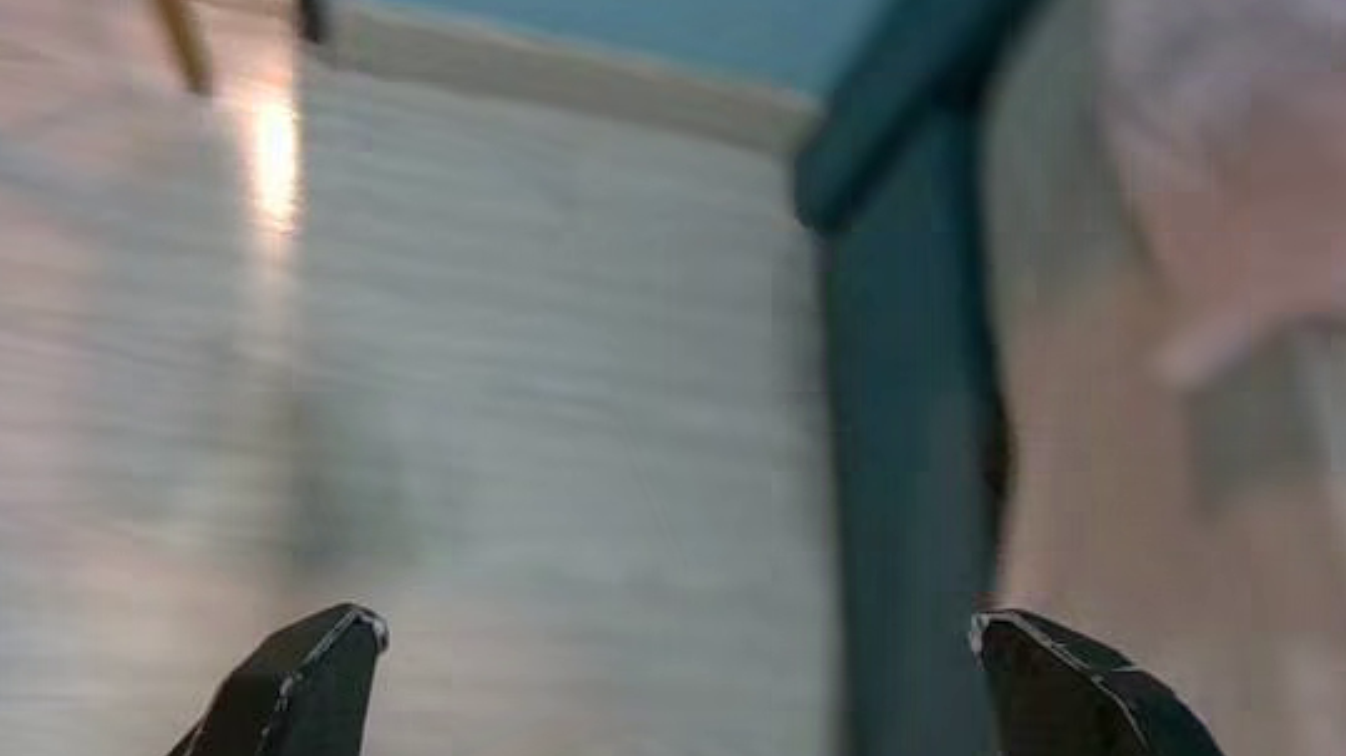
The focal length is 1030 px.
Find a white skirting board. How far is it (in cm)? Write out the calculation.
Location: (388, 38)
Edge pixels: (336, 27), (807, 129)
Size in the image = sqrt((807 - 336)^2 + (129 - 27)^2) = 482 px
Physical size: about 41.2 cm
Depth = focal length * physical size / size in the image = 1030 * 41.2 / 482 = 88.0 cm
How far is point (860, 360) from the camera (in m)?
0.816
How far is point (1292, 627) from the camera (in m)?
0.404
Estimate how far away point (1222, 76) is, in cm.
44.7
